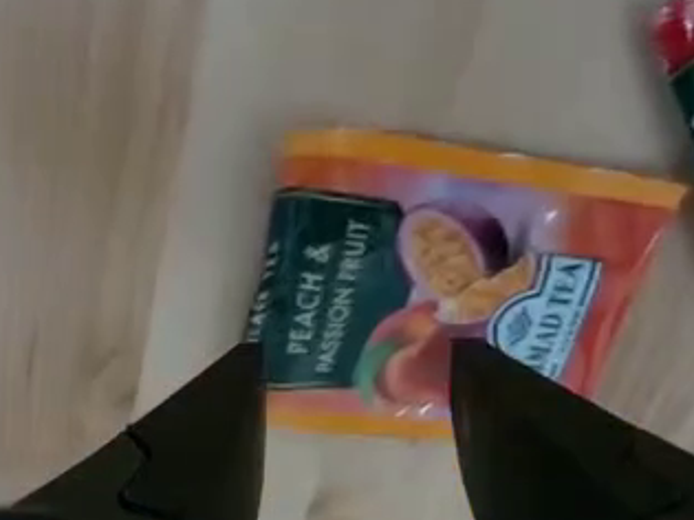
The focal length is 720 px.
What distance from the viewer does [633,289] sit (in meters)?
0.152

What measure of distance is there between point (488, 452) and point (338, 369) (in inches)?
2.52

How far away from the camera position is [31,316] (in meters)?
0.137

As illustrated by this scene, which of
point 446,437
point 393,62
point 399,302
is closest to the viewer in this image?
point 393,62

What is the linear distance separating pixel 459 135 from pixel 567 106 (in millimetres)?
20

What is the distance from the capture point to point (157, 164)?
0.125 meters

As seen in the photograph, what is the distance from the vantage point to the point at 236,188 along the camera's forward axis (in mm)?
130

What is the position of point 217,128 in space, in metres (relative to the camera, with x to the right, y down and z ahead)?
(-0.023, -0.023, 0.124)

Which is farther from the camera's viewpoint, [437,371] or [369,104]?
[437,371]

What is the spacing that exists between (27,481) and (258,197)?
0.087 meters

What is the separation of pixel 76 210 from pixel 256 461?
0.200ft

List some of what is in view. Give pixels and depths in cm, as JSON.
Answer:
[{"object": "peach sachet", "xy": [457, 280], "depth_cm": 14.5}]

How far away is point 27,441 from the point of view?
0.152 metres

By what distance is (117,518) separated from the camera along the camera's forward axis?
0.184 ft

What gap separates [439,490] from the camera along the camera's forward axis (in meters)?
0.176

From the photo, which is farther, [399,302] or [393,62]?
[399,302]

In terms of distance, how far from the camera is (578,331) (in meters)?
0.155

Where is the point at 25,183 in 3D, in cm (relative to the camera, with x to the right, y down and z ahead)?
(-5.7, -1.4, 12.3)
